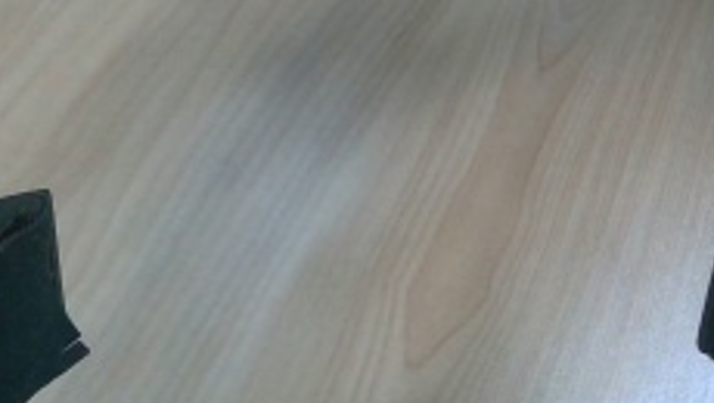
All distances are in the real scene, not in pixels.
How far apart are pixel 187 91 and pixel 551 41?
144mm

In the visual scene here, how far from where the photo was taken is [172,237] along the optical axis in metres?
0.22

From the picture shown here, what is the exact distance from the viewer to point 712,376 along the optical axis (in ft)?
0.65

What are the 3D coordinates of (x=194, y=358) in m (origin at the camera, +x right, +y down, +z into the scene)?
(-0.049, 0.047, 0.201)

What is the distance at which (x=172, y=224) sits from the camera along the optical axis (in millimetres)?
227

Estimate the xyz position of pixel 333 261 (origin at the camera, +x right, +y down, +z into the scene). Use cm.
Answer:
(-0.8, 2.0, 21.8)

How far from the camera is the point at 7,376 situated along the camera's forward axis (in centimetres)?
7.1

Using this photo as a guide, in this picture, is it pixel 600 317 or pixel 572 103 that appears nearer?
pixel 600 317

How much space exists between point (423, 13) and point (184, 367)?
0.557ft

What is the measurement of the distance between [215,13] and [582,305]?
18.5 centimetres

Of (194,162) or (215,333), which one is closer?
(215,333)

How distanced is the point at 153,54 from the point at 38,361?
21.6 centimetres

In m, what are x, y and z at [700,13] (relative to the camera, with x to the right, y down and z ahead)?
(0.137, -0.075, 0.276)

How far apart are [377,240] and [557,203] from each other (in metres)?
0.06

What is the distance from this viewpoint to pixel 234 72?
264 millimetres

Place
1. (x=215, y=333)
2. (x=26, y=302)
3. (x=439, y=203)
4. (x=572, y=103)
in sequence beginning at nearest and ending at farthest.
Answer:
(x=26, y=302) < (x=215, y=333) < (x=439, y=203) < (x=572, y=103)

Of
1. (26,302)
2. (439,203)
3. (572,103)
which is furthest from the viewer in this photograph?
(572,103)

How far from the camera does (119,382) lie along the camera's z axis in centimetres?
19.7

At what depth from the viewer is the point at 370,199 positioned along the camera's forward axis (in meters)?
0.23

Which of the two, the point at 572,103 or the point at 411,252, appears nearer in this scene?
the point at 411,252

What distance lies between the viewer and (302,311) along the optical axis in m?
0.21

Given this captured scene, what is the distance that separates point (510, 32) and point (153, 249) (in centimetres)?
16.2

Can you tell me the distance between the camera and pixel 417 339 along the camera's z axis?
0.668 ft
